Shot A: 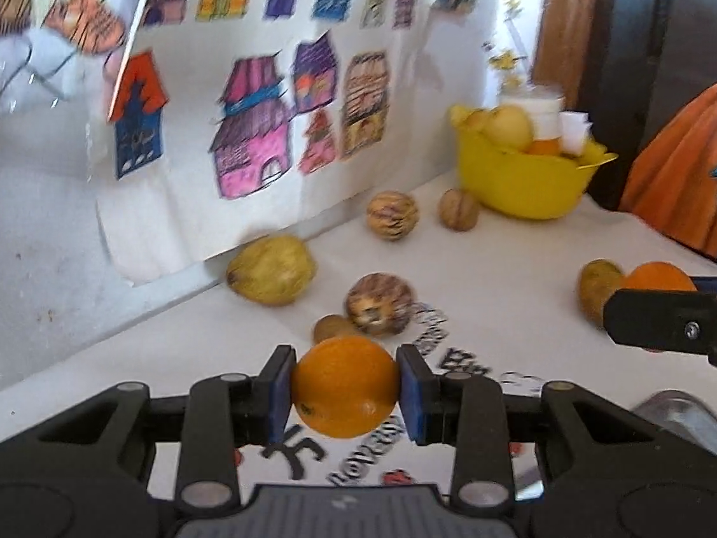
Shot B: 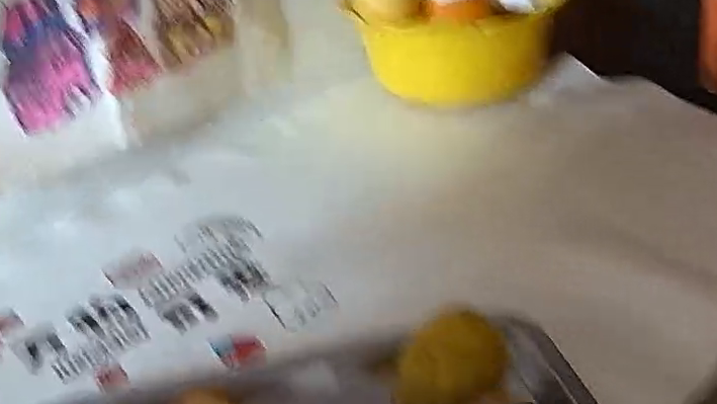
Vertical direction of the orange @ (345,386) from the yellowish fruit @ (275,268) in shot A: down
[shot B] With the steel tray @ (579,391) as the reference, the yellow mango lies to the left in the picture.
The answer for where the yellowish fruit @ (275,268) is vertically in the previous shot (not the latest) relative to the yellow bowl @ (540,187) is down.
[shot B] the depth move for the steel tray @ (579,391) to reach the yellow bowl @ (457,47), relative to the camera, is farther
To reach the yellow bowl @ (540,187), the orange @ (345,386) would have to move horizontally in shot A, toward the right.
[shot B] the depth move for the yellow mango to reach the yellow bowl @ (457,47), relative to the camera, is farther
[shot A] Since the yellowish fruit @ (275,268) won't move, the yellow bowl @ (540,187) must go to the left in the image to meet it.
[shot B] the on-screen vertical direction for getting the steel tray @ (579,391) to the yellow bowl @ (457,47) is up
